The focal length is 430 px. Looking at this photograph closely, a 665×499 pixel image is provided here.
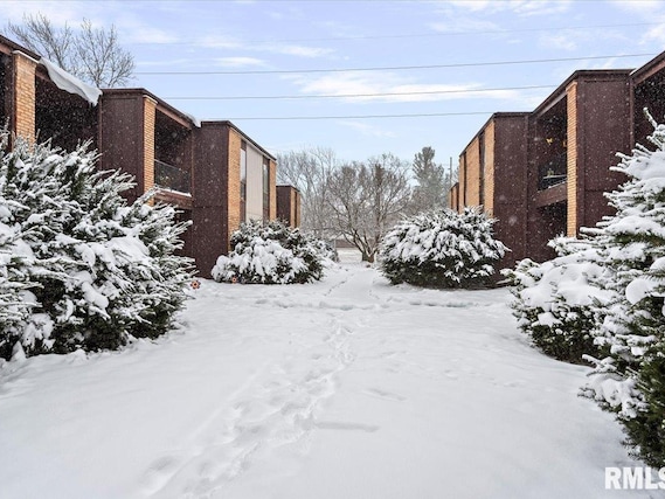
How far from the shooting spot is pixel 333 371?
423 cm

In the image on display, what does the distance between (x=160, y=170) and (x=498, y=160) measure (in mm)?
11924

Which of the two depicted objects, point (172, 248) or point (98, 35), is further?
point (98, 35)

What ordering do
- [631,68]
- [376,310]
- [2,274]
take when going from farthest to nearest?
[631,68]
[376,310]
[2,274]

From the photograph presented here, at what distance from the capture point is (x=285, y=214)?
29.2 m

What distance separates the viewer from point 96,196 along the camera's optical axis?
5.33m

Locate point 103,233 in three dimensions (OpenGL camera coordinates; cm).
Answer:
(-279, 20, -515)

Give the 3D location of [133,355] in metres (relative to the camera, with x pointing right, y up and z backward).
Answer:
(-2.17, -1.16, -4.63)

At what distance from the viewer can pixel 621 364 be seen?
2.57m

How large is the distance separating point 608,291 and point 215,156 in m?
15.2

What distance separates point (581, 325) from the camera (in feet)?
15.6

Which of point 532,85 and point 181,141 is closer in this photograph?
point 181,141

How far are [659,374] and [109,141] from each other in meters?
13.9

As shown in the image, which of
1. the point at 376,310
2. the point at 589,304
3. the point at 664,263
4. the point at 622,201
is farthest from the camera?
the point at 376,310

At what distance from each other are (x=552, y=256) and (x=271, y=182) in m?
14.2

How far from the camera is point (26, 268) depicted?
4.19 meters

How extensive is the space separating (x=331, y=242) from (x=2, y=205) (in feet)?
89.2

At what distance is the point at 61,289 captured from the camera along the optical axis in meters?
4.51

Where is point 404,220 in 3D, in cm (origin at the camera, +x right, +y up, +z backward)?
(226, 91, -1339)

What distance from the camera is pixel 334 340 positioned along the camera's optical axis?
565cm

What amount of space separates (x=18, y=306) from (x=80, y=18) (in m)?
26.3

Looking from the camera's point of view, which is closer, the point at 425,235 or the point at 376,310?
the point at 376,310

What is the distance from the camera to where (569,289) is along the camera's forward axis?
4728 millimetres
